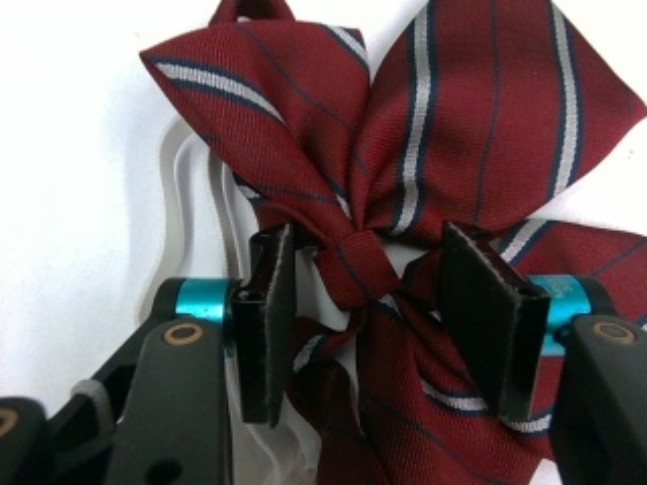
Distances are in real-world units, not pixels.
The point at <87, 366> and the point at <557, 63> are 0.141 meters apart.
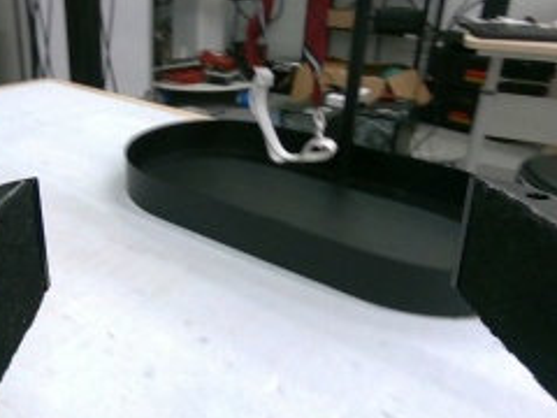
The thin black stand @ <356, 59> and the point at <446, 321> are 0.194 meters apart.
